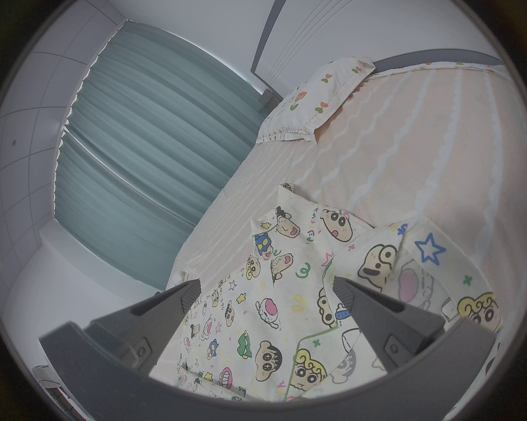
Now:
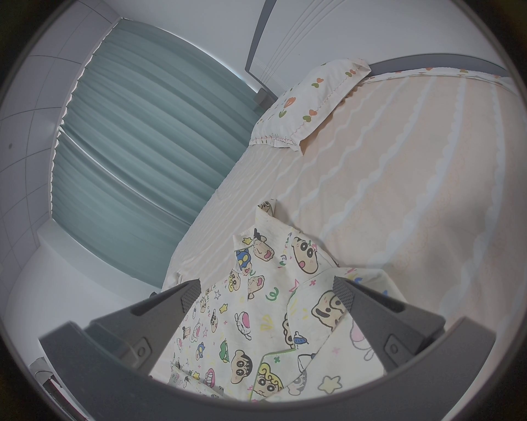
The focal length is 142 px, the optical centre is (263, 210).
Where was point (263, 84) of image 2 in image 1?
[269, 85]
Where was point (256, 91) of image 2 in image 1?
[261, 93]
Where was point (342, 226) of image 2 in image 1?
[370, 195]
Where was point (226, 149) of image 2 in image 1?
[231, 150]
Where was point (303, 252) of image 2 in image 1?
[335, 222]
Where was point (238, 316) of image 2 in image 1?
[260, 303]
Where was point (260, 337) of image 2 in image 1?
[293, 320]
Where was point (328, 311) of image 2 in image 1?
[378, 267]
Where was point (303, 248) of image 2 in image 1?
[334, 218]
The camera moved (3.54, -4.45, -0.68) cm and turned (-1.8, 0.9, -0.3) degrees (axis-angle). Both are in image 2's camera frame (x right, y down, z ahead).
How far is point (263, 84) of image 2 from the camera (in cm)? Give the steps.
Match in image 1: (269, 85)
Lens distortion: too large to triangulate
Estimated depth ≈ 88.3 cm
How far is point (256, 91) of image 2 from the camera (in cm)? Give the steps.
Match in image 1: (261, 93)
Lens distortion: too large to triangulate
Estimated depth ≈ 115.1 cm
